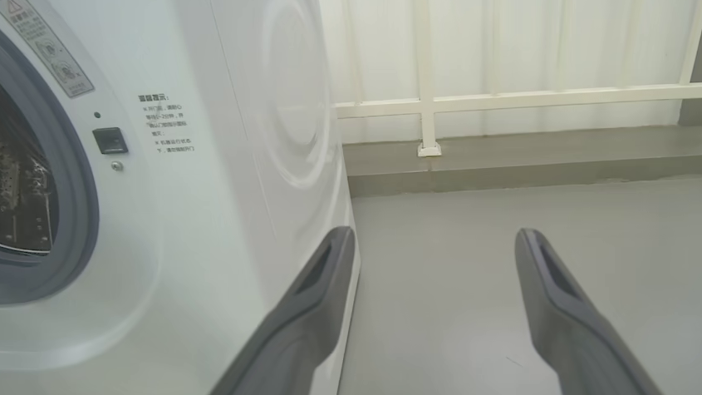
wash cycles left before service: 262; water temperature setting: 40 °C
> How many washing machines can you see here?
There is one washing machine.
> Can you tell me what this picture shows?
A white front-loading washing machine stands on a smooth grey floor near a pale railing, with two grey gripper fingers reaching in from the bottom edge.
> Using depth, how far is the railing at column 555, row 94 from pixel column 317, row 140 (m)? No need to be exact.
0.85 metres
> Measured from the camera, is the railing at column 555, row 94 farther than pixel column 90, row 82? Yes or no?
yes
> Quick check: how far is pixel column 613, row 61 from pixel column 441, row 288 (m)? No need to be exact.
0.87 metres
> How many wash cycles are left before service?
There are 262 wash cycles left before service.
